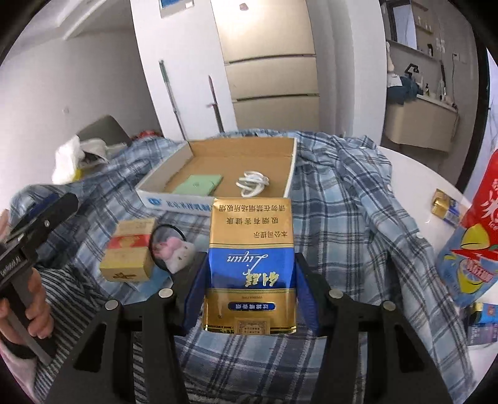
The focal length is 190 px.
Left/right direction to push the gold-and-blue carton at pixel (249,298) to the plaid cloth at pixel (353,233): right.
Relative to the gold-and-blue carton at pixel (249,298), the plaid cloth at pixel (353,233) in camera depth is farther.
Vertical direction of the gold-and-blue carton at pixel (249,298) from the plaid cloth at pixel (353,233) in the frame: down
